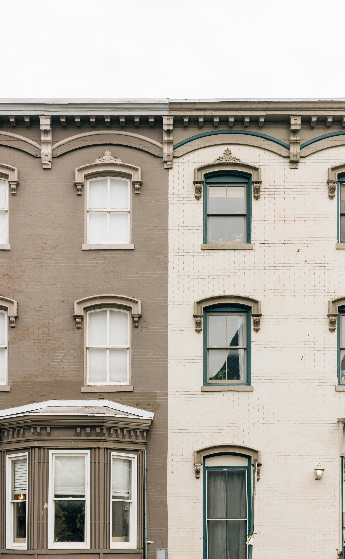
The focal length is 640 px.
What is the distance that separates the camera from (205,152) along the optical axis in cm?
1656

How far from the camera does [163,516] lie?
15.0 meters

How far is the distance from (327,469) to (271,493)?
1451 mm

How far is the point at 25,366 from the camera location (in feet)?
51.5

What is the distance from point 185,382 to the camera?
51.2 ft

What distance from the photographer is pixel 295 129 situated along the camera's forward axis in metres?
16.4

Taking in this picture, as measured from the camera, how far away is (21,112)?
1638 cm

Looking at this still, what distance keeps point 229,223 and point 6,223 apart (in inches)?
224

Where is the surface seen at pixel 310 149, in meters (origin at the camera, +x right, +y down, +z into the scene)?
(3.55, -3.34, 16.55)

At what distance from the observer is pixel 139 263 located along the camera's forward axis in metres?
16.1

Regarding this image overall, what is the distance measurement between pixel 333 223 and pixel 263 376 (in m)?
4.25

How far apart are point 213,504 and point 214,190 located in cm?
774

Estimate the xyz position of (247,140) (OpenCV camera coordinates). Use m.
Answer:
(1.93, -3.58, 16.59)

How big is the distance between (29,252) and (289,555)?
9.55 metres

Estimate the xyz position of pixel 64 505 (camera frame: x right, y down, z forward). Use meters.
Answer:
(-2.39, 4.98, 14.23)

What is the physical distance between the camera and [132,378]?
15648 millimetres

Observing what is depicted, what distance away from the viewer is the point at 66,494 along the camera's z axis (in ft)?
46.9

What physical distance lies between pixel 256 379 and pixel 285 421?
1176mm
